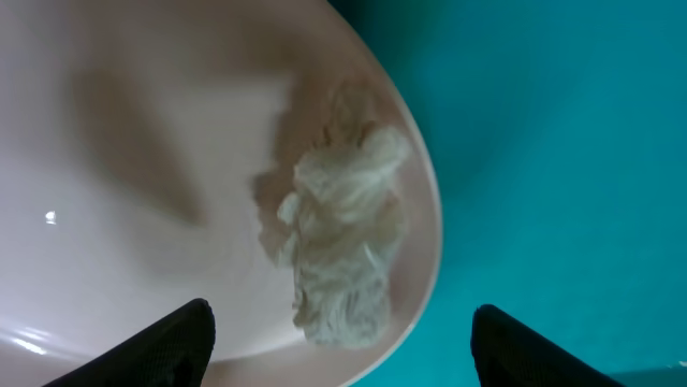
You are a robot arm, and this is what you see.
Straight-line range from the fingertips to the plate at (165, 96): 7 cm.
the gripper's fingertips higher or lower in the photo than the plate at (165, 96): Lower.
